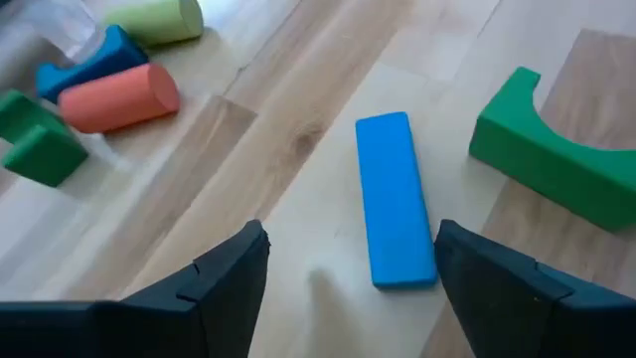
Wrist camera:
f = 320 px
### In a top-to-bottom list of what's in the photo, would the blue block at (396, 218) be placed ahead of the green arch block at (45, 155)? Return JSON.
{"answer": "no"}

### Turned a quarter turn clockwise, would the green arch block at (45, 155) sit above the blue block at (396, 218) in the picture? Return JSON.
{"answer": "yes"}

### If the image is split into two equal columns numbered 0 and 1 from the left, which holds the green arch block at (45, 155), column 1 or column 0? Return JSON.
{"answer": "column 0"}

